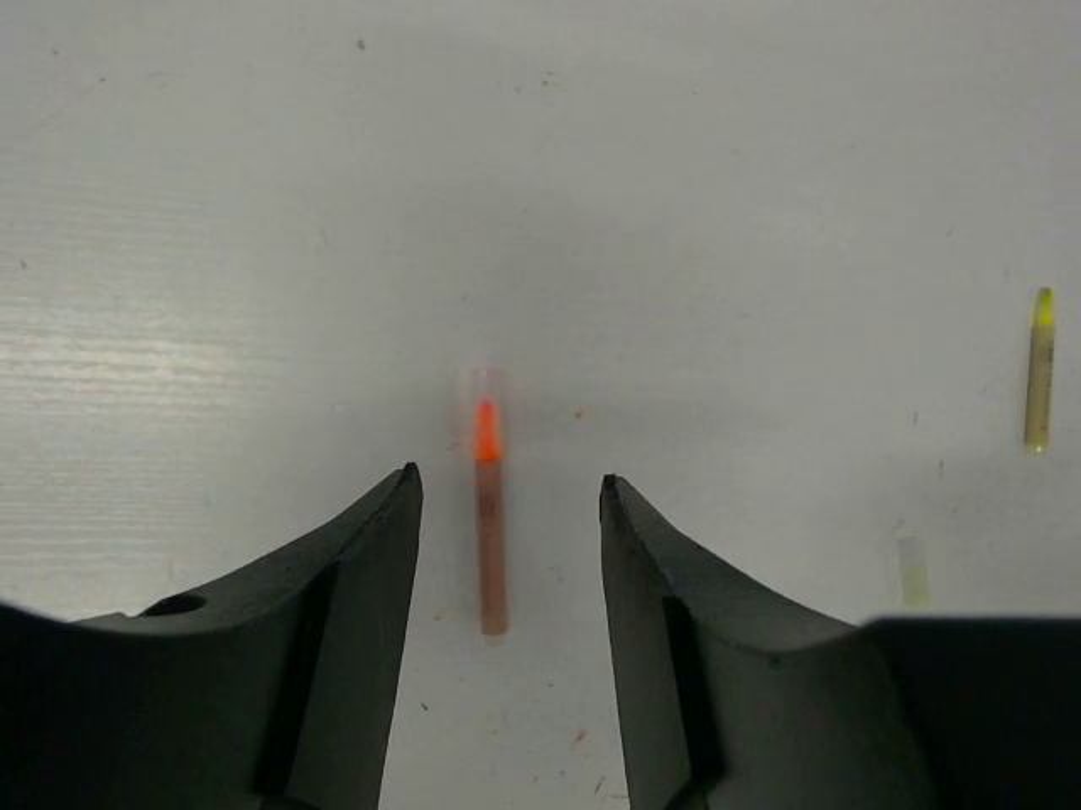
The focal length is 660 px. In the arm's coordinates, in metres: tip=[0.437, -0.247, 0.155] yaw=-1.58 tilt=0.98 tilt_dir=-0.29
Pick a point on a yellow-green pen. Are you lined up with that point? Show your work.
Yellow-green pen: at (1041, 355)
Spot straight below the gripper: (399, 462)
Offset right in the picture: about 0.404 m
Offset up in the picture: about 0.068 m
Picture right, in the arm's axes = (cos(yaw), sin(yaw)) = (cos(-1.58), sin(-1.58)) = (-0.009, -1.000)
Picture up, in the arm's axes = (-sin(yaw), cos(yaw)) = (1.000, -0.009)
Move = offset right * picture right + offset up * picture up = 0.404 * (-0.009, -1.000) + 0.068 * (1.000, -0.009) = (0.064, -0.405) m
Target = tip + move = (0.437, -0.247) + (0.064, -0.405) = (0.501, -0.652) m
Length of the move = sqrt(0.064^2 + (-0.405)^2) = 0.410 m
Lined up (within 0.02 m)? 0.410 >= 0.02, so no
